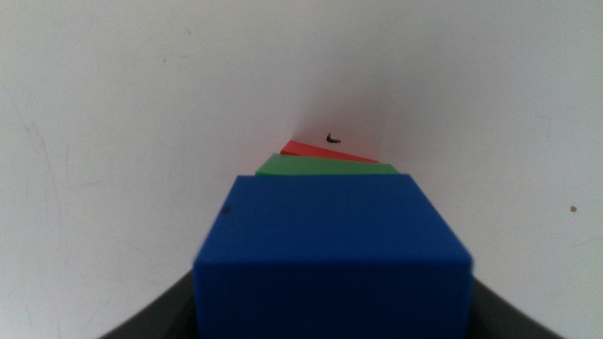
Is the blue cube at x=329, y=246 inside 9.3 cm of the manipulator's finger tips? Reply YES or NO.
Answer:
YES
